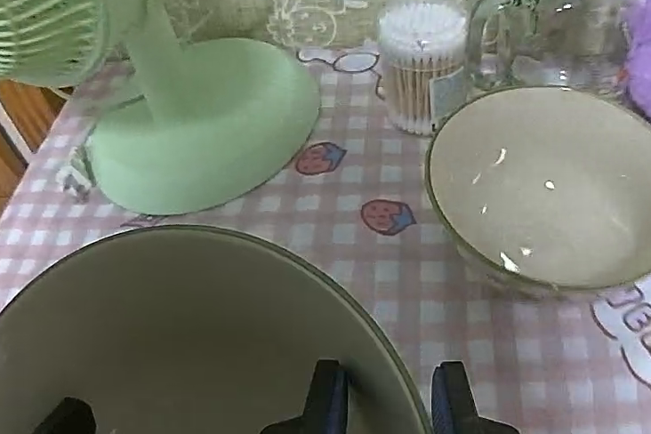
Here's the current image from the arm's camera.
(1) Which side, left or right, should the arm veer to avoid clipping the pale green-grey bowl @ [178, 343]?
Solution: right
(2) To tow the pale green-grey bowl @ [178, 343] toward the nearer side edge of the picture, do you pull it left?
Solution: yes
